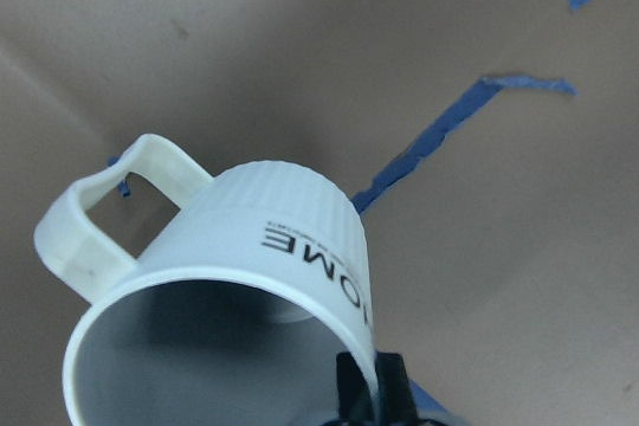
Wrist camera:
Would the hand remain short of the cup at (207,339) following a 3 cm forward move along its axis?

Yes.

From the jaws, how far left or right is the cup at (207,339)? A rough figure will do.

Looks like 0.06 m left.

